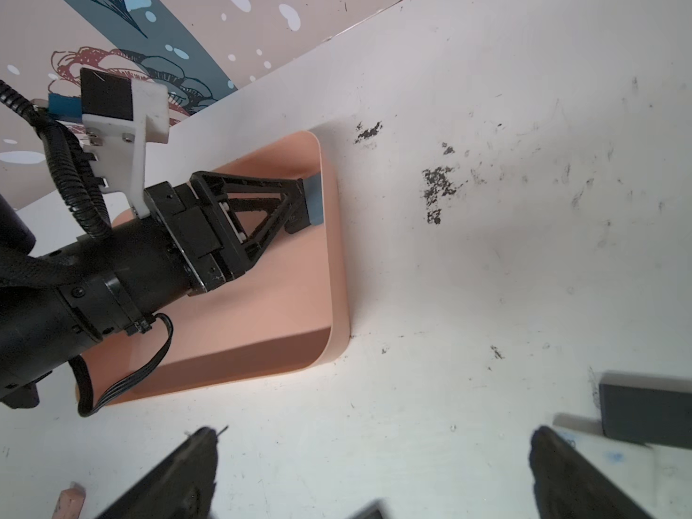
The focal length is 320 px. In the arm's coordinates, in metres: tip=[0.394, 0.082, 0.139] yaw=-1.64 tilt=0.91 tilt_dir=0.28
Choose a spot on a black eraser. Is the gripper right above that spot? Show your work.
Black eraser: at (644, 414)
Spot straight below the gripper: (453, 420)
Error right in the image ≈ 0.099 m
Error up in the image ≈ 0.006 m
Image right, in the arm's axes = (cos(yaw), sin(yaw)) = (cos(-1.64), sin(-1.64)) = (-0.069, -0.998)
Image up, in the arm's axes = (-sin(yaw), cos(yaw)) = (0.998, -0.069)
Move = error right × image right + error up × image up = 0.099 × (-0.069, -0.998) + 0.006 × (0.998, -0.069) = (-0.001, -0.099) m
Goal = tip + move = (0.394, 0.082) + (-0.001, -0.099) = (0.393, -0.017) m
Distance to move = √((-0.001)² + (-0.099)²) = 0.099 m
Lined up (within 0.02 m)? 0.099 ≥ 0.02, so no
